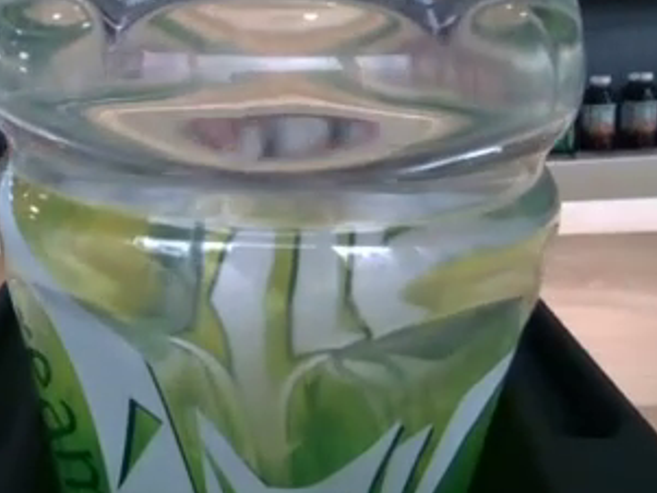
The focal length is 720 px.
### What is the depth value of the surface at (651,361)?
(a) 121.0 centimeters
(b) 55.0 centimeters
b

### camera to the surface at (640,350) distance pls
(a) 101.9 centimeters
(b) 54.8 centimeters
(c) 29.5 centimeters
b

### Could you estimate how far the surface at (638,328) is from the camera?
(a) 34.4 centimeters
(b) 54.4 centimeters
b

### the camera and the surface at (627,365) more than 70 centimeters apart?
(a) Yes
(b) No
b

